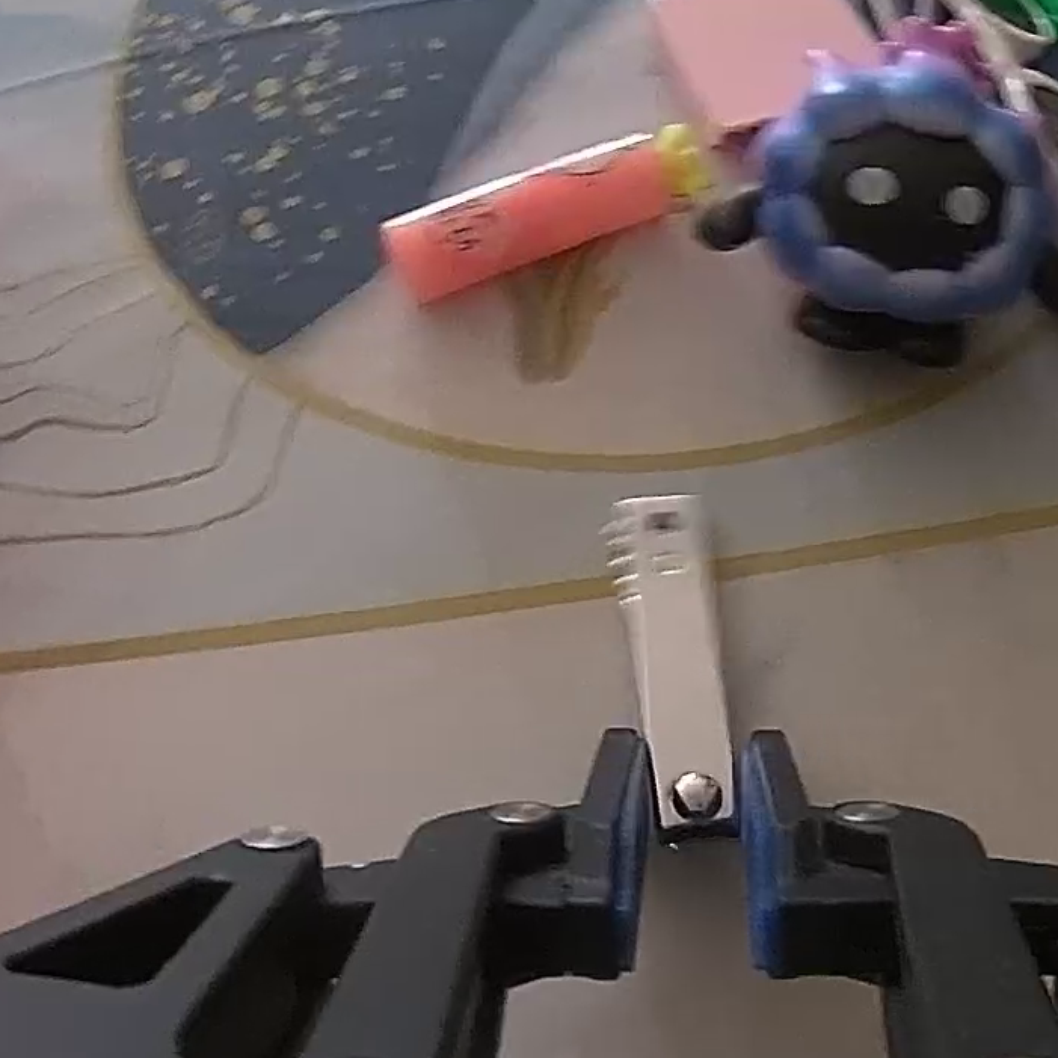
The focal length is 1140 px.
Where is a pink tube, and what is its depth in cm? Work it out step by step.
Pixel: (530, 224)
Edge pixels: (389, 270), (669, 165)
Apparent size = √((669 − 389)² + (270 − 165)²) = 299 px
Real size ≈ 5.5 cm
Depth = focal length × real size / apparent size = 1140 × 5.5 / 299 = 21.0 cm
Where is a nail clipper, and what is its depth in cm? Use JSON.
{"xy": [669, 646], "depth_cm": 17.4}
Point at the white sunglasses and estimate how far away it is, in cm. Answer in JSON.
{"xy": [1021, 118], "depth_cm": 17.4}
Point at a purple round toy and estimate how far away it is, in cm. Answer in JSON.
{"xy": [900, 209], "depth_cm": 16.9}
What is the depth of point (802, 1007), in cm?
15.7
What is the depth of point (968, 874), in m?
0.089
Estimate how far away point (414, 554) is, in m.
0.186
